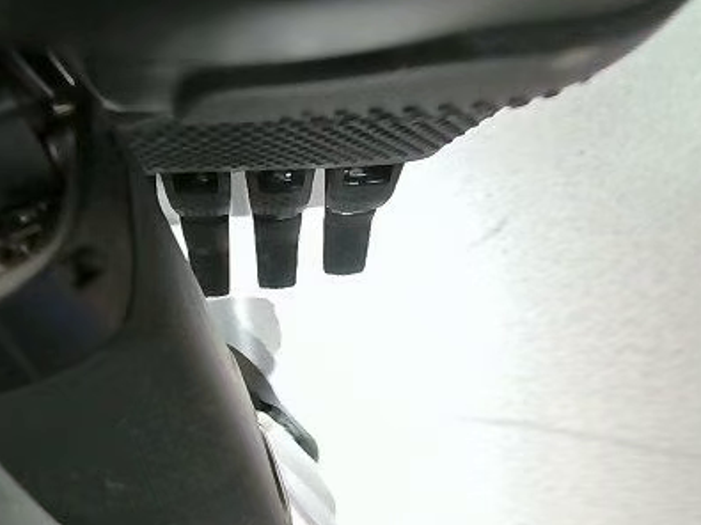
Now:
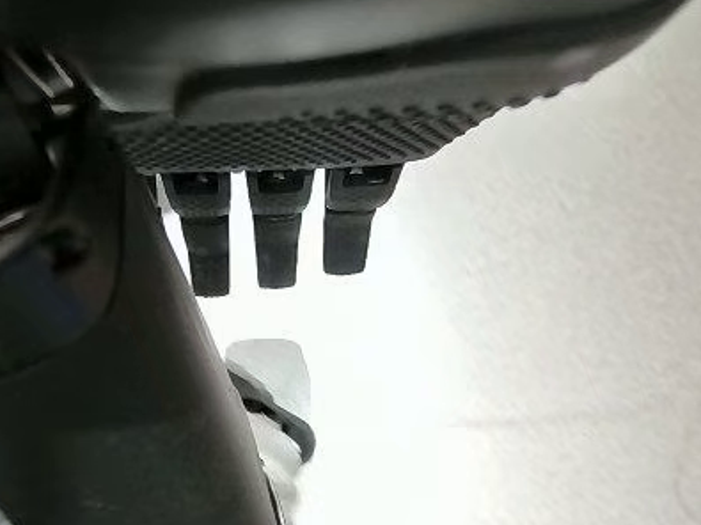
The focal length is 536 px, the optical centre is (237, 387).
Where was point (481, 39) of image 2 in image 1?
on the gripper
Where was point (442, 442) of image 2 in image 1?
[583, 510]
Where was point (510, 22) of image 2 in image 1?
on the gripper
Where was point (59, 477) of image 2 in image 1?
on the gripper
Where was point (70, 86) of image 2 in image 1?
on the gripper
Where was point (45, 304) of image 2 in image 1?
on the gripper
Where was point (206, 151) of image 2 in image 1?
on the gripper
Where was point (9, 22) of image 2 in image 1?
on the gripper
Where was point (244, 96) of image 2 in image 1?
on the gripper
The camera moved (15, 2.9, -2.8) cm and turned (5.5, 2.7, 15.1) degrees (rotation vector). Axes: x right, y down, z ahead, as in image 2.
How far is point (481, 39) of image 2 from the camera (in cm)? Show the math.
Same point in image 1: it moves with the camera, so can't triangulate
Depth ≈ 5.0 cm
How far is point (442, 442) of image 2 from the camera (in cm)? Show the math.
Same point in image 1: (583, 510)
Lens distortion: small
With the camera's turn undone = (583, 510) rotated by (-5.5, -2.7, -15.1) degrees = (581, 469)
Shift in x = 581 - 442 = 139 px
Pixels from centre = 581 - 237 = 344 px
Depth = (focal length × move right - pixels from centre × move ahead) / shift = (536 × 15 - 344 × (-2.8)) / 139 = (8040 - (-963.2)) / 139 = 9003.2 / 139 = 64.8 cm
